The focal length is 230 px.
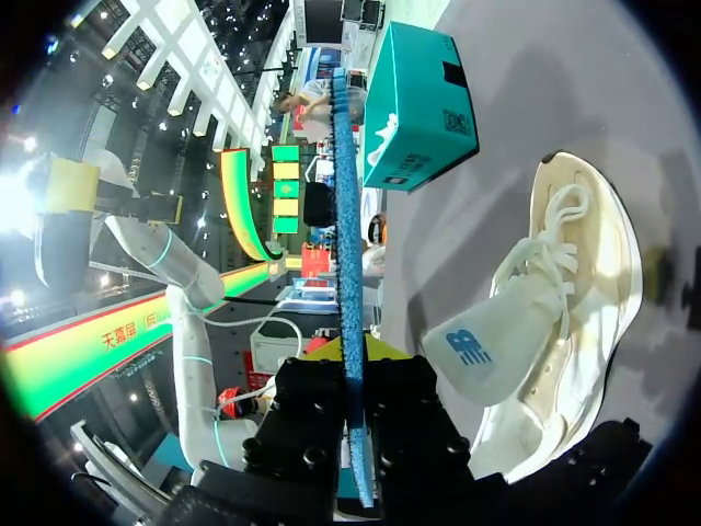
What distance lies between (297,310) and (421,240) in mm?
6132

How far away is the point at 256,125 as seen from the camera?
7.19 metres

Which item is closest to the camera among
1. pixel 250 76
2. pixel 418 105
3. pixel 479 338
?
pixel 479 338

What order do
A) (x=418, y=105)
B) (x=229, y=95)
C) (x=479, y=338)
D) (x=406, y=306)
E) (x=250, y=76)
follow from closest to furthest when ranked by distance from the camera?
(x=479, y=338), (x=418, y=105), (x=406, y=306), (x=229, y=95), (x=250, y=76)

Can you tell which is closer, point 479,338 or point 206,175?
point 479,338

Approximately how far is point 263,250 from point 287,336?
12.973ft

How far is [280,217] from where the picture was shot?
753.5 centimetres

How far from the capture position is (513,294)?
4.54 inches

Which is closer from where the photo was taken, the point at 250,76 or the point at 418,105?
the point at 418,105

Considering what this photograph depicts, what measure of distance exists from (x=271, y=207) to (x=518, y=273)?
26.596ft

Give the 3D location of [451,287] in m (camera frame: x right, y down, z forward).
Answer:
(0.185, 0.065, 0.404)

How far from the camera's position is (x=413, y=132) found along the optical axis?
1.000 ft

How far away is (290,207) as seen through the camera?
7.50 m

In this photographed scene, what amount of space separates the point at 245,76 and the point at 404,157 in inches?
372.92

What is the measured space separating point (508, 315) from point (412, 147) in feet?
1.07

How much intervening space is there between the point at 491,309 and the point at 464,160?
33.1 centimetres

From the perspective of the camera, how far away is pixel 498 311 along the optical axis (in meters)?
0.11

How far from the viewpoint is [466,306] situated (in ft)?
1.15

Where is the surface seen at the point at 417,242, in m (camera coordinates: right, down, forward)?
(0.170, -0.027, 0.591)

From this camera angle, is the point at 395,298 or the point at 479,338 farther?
the point at 395,298

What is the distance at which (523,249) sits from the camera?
0.13 meters

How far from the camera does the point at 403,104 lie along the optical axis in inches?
11.49

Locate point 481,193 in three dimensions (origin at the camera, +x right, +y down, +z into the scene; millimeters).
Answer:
(200, -93, 314)
